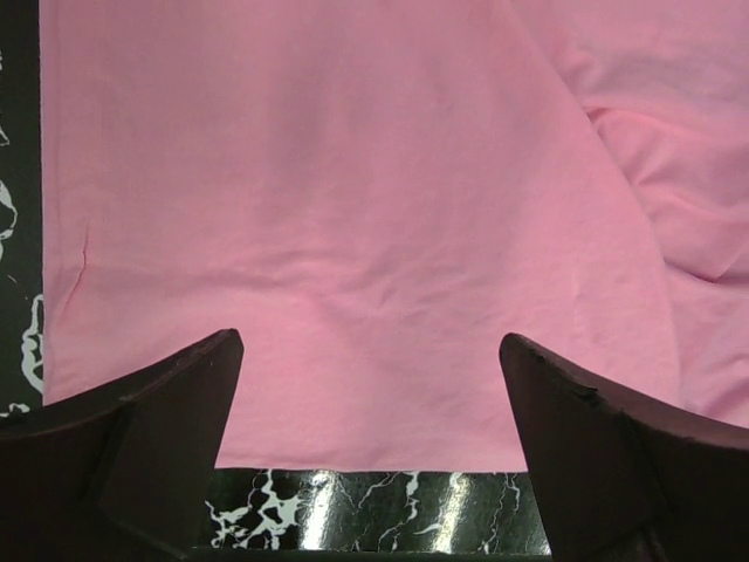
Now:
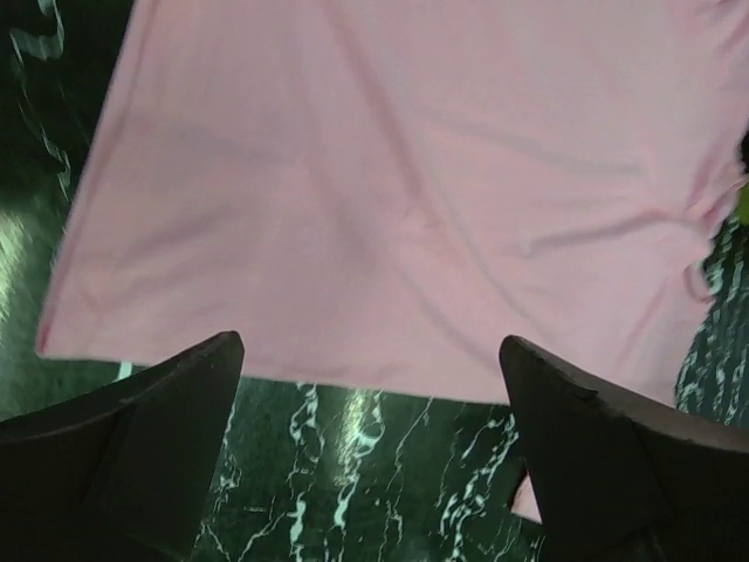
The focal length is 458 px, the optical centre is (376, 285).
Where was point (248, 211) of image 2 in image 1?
[364, 190]
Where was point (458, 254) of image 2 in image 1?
[608, 224]
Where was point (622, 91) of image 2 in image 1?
out of view
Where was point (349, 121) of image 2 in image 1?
[476, 78]
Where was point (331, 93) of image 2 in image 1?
[456, 47]
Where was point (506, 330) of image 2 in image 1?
[665, 310]
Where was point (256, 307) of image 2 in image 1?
[374, 285]
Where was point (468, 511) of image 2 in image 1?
hidden
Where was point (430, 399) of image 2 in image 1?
hidden
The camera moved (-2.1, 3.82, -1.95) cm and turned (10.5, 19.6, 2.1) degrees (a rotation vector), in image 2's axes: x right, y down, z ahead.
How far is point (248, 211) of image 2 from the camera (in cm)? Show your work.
Same point in image 1: (364, 190)
Lens distortion: small
Corrected for the turn = (364, 190) rotated by (-10.5, -19.6, -2.1) degrees = (199, 276)
Parallax in y = 276 - 211 = 65 px
Pixels from centre = 276 - 285 = -9 px
Depth = (focal length * move down - pixels from centre * move ahead) / parallax = (458 * 3.82 - (-9) * (-1.95)) / 65 = (1749.56 - 17.55) / 65 = 1732.01 / 65 = 26.6 cm
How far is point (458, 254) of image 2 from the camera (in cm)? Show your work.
Same point in image 1: (608, 224)
Lens distortion: small
Corrected for the turn = (608, 224) rotated by (-10.5, -19.6, -2.1) degrees = (432, 306)
Parallax in y = 306 - 254 = 52 px
Pixels from centre = 306 - 285 = 21 px
Depth = (focal length * move down - pixels from centre * move ahead) / parallax = (458 * 3.82 - 21 * (-1.95)) / 52 = (1749.56 - (-40.95)) / 52 = 1790.51 / 52 = 34.4 cm
